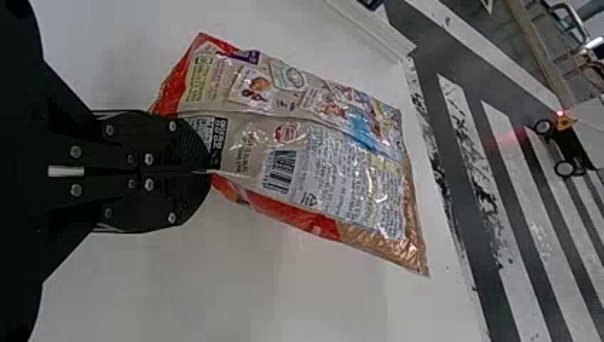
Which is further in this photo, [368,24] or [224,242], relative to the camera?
[368,24]

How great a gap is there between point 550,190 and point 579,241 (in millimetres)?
549

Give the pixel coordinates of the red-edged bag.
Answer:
[321, 164]

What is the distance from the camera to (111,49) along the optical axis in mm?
274

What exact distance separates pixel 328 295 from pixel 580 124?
431.1 centimetres

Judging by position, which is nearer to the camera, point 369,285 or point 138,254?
point 138,254

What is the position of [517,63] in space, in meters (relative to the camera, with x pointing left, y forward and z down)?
(-3.190, 4.638, -1.609)

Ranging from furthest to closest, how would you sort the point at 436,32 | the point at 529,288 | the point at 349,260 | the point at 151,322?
the point at 436,32
the point at 529,288
the point at 349,260
the point at 151,322

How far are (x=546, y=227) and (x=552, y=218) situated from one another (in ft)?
0.763

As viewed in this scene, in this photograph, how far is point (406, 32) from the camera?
8.681ft

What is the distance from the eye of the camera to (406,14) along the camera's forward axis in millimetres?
2806

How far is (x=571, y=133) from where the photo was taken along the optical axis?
3.463 m

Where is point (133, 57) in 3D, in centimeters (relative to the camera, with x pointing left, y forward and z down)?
(15.9, 28.2, -10.3)

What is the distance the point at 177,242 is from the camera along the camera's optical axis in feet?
0.797

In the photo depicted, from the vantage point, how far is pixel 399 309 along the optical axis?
0.347 metres

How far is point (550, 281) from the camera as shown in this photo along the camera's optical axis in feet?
7.664

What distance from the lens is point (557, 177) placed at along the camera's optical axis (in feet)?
11.484

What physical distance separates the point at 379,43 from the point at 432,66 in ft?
7.873
